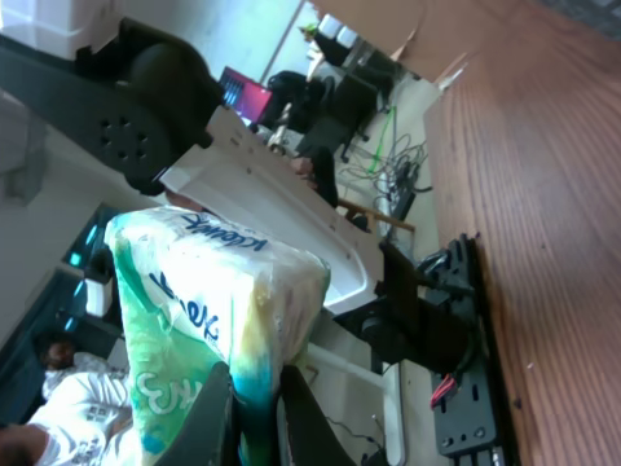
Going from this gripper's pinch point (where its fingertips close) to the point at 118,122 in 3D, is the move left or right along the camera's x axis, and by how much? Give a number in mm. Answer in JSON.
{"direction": "left", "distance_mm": 110}

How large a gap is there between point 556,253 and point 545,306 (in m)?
0.054

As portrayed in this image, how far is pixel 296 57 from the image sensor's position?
341.0cm

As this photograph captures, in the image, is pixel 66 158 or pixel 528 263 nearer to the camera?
pixel 528 263

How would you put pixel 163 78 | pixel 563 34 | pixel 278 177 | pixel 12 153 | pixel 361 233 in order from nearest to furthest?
pixel 163 78, pixel 278 177, pixel 361 233, pixel 563 34, pixel 12 153

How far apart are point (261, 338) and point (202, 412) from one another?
1.7 centimetres

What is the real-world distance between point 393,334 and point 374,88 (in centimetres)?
273.9

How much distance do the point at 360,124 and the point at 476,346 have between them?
270.2 centimetres

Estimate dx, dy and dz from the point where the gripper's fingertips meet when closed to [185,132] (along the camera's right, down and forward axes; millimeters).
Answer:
(-70, -99, 167)

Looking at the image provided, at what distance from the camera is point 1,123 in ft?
10.326

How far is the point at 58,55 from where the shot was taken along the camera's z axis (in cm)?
23.0

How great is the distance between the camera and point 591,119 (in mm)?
461

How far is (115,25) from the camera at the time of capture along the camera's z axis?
0.853ft

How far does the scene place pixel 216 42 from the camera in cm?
334.0

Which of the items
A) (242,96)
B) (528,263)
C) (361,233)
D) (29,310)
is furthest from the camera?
(29,310)

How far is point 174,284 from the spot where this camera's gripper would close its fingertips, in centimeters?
3.2

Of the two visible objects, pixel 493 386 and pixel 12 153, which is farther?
pixel 12 153

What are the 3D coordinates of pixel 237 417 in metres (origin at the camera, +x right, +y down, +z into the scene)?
(-0.014, 0.036, 0.081)

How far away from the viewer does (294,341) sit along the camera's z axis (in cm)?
8.9

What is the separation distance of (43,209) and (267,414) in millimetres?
4042

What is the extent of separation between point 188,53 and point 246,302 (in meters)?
0.256

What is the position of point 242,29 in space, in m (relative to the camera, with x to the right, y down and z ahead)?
(-0.547, -1.630, 3.300)

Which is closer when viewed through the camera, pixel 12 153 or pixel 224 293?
pixel 224 293

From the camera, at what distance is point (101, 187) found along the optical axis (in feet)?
12.522

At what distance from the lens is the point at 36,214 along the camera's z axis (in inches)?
131.97

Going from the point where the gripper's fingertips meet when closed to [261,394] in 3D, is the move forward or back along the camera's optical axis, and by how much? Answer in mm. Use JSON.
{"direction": "back", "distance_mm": 17}

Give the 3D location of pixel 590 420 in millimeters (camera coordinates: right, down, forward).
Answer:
(201, 135, 323)
